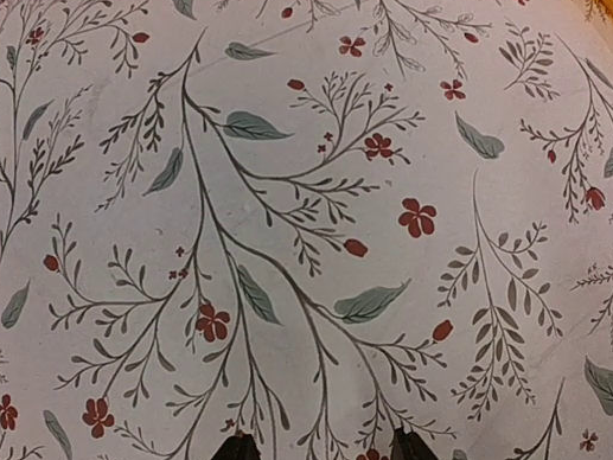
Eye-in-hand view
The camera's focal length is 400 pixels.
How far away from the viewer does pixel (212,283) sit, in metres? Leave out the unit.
0.165

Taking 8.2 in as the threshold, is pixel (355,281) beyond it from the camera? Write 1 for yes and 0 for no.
0

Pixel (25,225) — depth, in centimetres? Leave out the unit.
18.0

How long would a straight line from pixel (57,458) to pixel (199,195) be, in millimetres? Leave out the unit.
149

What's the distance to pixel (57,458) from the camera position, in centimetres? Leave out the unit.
15.0

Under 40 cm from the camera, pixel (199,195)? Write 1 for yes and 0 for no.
1

